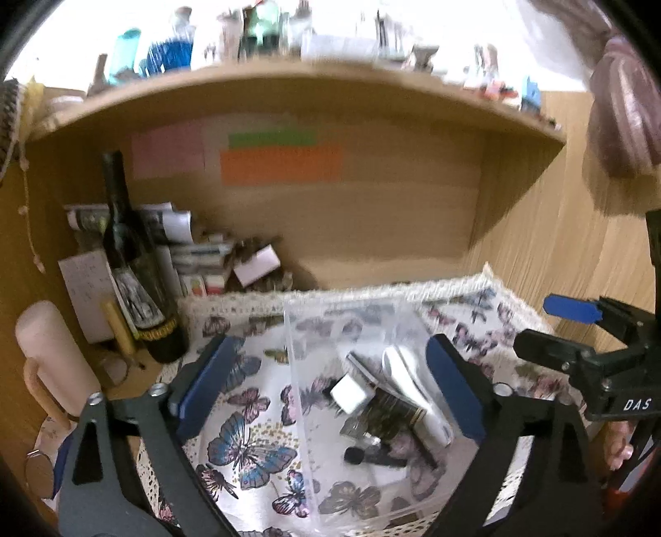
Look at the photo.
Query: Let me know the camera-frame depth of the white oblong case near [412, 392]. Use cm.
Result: 24.5 cm
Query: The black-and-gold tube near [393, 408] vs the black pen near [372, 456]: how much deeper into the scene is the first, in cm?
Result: 4.1 cm
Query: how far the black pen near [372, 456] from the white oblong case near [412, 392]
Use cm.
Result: 8.5 cm
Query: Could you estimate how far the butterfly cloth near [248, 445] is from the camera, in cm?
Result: 20.3 cm
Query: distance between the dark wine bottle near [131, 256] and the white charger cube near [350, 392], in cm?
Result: 29.1 cm
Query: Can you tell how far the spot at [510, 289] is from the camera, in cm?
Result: 41.3 cm
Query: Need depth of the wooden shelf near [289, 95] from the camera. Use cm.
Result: 25.0 cm
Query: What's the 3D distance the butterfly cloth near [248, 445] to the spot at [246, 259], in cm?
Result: 26.7 cm
